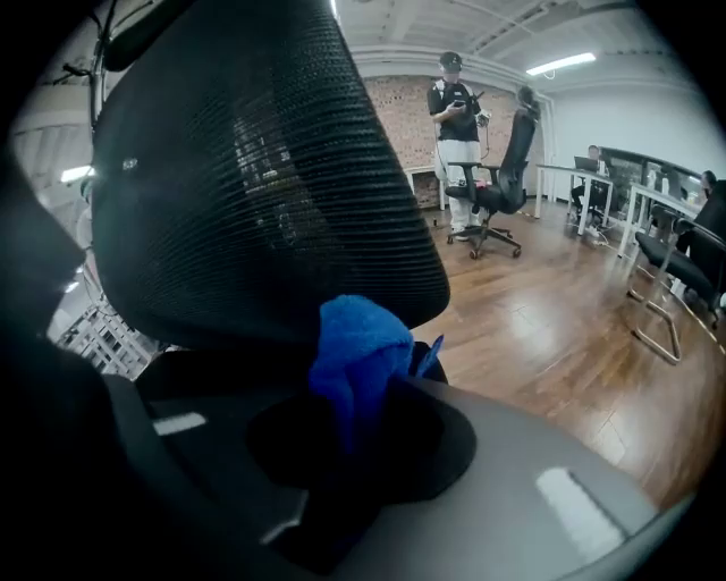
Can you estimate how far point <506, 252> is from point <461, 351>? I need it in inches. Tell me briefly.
My estimate is 42 inches.

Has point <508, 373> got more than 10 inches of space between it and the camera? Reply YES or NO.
YES

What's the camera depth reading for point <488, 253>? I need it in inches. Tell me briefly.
47 inches or so.

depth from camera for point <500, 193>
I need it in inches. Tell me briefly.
34 inches, roughly.

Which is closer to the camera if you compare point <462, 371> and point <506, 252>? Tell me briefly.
Should be point <462, 371>.

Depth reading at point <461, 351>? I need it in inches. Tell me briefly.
Roughly 25 inches from the viewpoint.

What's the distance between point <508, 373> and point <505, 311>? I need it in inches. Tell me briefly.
My estimate is 14 inches.

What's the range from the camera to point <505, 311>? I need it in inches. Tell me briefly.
It's 29 inches away.

